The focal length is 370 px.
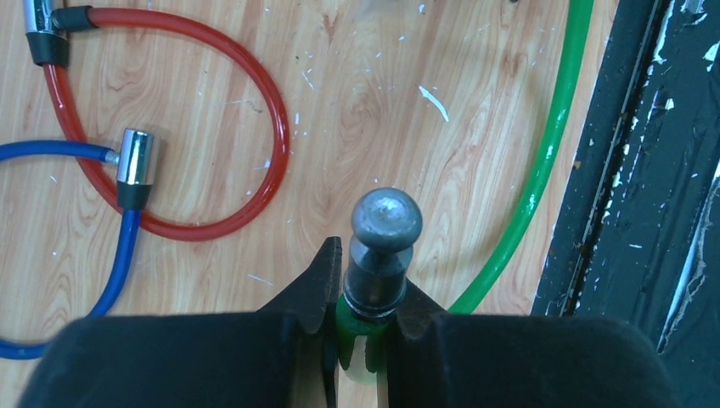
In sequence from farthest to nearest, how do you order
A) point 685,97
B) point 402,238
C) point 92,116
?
point 92,116
point 685,97
point 402,238

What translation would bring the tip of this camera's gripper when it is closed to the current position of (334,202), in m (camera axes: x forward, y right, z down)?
(0.139, -0.025, -0.022)

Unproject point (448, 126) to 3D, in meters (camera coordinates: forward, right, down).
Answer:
(0.277, 0.062, -0.062)

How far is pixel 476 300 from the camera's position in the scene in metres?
0.27

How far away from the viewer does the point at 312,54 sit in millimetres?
284

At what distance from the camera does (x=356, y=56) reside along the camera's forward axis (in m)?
0.28

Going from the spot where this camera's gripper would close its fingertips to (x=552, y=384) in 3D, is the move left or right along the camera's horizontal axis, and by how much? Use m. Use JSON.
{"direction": "right", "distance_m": 0.017}

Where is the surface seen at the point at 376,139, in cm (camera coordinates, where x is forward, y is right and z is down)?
(28.3, 0.8, -5.2)

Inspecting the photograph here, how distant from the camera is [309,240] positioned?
11.49 inches

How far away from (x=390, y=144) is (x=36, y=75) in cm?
30.5

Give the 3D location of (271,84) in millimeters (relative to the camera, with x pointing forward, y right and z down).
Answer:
(283, -74, -95)

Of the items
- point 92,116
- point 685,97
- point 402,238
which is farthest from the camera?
point 92,116

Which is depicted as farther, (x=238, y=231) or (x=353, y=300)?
(x=238, y=231)

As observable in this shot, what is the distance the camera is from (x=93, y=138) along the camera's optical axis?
30.5 centimetres

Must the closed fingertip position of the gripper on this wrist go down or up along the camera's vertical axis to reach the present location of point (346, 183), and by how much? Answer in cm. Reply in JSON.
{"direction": "up", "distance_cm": 3.8}

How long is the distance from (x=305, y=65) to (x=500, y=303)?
0.24m

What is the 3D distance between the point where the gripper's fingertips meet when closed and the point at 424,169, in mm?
146

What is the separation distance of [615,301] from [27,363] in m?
0.49

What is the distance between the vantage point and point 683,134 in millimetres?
261

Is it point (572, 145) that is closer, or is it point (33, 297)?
point (572, 145)

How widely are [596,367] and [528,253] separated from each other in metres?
0.27

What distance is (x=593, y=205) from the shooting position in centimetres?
27.3

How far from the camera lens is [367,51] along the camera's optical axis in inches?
11.01

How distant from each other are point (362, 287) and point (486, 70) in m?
0.24

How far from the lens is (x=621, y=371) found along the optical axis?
0.03 meters

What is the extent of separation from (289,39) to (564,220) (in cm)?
25.2
